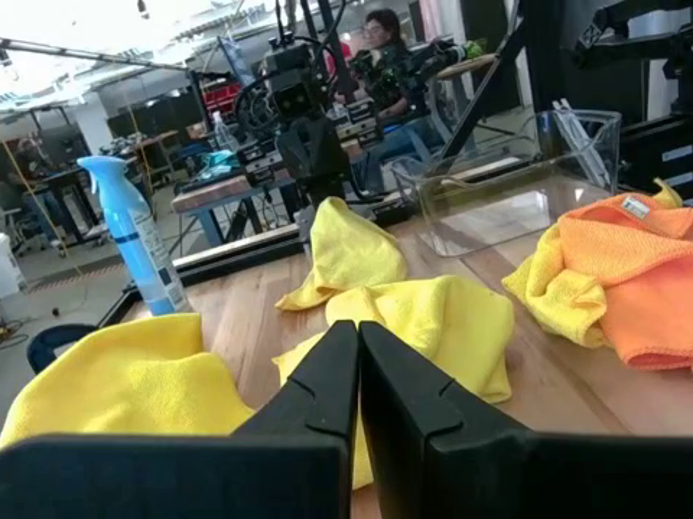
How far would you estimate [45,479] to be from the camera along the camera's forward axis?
1.29 inches

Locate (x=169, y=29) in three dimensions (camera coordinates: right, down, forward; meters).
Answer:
(-1.650, -2.145, 4.251)

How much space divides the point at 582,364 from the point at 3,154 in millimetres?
5468

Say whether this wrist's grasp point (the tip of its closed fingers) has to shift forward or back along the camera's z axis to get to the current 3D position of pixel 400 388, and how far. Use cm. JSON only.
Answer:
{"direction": "back", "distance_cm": 3.8}

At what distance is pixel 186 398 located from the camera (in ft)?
1.227

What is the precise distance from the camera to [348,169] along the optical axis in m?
0.607

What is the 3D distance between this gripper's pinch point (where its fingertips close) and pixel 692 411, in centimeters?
28.3

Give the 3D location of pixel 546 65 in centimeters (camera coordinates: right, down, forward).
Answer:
(37.4, -36.5, 89.9)

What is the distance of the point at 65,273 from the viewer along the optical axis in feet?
14.640

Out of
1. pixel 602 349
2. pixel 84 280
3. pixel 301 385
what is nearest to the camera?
pixel 301 385

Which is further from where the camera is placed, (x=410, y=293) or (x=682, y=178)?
(x=682, y=178)

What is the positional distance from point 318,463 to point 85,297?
430.6 centimetres

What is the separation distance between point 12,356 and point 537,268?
12.403ft

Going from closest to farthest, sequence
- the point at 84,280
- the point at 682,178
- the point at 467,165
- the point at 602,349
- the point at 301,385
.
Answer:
the point at 301,385 < the point at 602,349 < the point at 467,165 < the point at 682,178 < the point at 84,280

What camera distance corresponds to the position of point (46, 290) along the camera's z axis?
4277mm

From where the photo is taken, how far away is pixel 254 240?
838 millimetres

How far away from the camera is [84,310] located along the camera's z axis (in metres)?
3.459

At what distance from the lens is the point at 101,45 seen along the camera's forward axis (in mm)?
4177

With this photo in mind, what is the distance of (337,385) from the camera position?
0.072m

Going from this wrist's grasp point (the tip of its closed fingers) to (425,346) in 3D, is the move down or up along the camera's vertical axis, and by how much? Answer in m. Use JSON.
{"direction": "down", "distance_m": 0.038}

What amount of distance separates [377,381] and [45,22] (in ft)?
17.126

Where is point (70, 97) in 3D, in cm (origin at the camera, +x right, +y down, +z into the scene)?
(-266.5, -156.6, 432.7)

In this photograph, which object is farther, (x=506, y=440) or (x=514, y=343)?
(x=514, y=343)

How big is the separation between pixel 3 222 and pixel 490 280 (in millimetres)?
5426

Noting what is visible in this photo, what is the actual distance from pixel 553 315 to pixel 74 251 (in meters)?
5.443

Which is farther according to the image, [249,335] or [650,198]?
[249,335]

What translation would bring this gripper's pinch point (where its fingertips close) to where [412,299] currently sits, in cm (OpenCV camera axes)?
(4.9, 1.2, 26.9)
